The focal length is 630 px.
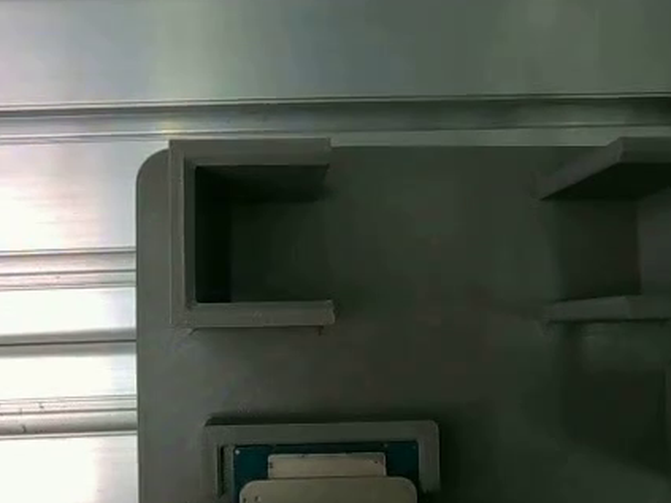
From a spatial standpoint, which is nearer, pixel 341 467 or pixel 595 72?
pixel 341 467

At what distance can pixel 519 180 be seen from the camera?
0.570ft

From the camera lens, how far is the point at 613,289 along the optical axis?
173 millimetres

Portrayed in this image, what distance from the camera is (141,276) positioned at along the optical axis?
0.16 m

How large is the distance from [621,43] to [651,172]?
59 mm

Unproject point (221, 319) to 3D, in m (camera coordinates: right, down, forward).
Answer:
(-0.023, 0.014, 0.125)

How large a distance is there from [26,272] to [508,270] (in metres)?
0.13

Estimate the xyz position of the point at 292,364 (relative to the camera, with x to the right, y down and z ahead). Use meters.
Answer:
(-0.011, 0.029, 0.162)

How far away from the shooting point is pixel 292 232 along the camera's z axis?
167mm

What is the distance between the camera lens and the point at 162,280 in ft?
0.53

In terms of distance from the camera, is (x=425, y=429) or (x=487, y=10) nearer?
(x=425, y=429)

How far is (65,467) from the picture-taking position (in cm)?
15.9

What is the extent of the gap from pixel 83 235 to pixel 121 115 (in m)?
0.04

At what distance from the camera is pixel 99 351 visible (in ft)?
0.54

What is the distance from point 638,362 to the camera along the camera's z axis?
0.566 feet

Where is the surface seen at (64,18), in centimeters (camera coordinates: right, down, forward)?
(-7.5, -6.5, 17.2)

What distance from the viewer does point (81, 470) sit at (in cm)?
15.9

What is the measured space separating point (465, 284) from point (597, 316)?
33mm

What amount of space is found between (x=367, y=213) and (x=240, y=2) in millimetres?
69
